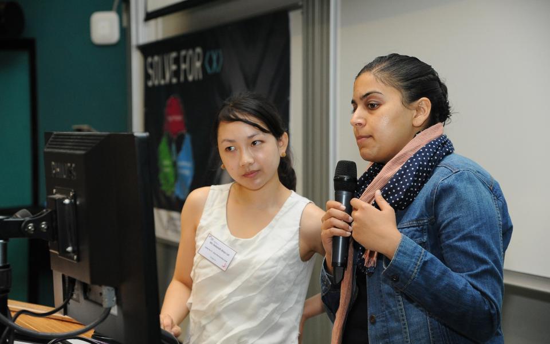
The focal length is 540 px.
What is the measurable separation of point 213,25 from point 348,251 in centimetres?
249

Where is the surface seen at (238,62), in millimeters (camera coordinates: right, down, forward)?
(-214, -634, 3121)

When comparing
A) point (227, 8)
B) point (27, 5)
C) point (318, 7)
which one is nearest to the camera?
point (318, 7)

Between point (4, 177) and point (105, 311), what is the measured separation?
3801mm

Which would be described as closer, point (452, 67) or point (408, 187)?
point (408, 187)

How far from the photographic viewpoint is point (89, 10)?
4434mm

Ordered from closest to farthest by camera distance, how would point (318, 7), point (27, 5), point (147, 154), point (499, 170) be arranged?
point (147, 154)
point (499, 170)
point (318, 7)
point (27, 5)

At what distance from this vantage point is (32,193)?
14.3 ft

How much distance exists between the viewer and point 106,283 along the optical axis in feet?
3.23

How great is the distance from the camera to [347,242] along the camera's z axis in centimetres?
128

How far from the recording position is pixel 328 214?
4.20 ft

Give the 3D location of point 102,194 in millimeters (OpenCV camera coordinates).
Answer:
(-313, 41, 980)

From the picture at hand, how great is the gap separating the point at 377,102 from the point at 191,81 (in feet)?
7.94

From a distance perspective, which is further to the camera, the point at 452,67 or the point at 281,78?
the point at 281,78

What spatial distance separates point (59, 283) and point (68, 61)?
12.0ft

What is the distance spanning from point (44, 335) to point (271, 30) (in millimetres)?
2191

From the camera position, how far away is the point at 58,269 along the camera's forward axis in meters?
1.13

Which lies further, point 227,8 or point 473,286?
point 227,8

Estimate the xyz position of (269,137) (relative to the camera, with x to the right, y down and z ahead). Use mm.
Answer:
(-16, -99, 1562)

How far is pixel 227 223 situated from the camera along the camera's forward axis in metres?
1.63

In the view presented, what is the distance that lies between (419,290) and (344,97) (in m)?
1.54

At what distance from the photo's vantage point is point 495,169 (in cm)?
198

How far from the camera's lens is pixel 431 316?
1193 mm
